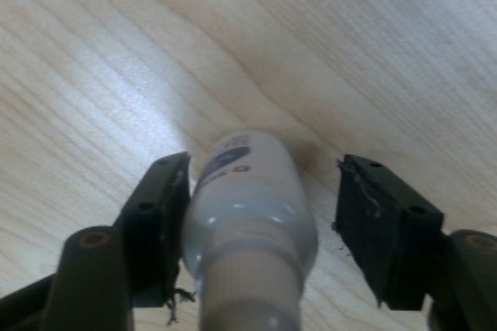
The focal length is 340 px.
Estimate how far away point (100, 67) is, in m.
0.111
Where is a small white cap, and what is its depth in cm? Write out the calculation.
Pixel: (252, 278)
Opposite edges: (202, 295), (300, 295)
Apparent span = 300 - 202 = 98 px
Actual span ≈ 1.6 cm
Depth = focal length · actual span / apparent span = 340 · 1.6 / 98 = 5.6 cm
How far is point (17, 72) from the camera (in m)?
0.113
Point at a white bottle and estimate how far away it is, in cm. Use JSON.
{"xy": [250, 242], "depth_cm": 5.9}
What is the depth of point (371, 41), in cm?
10.4
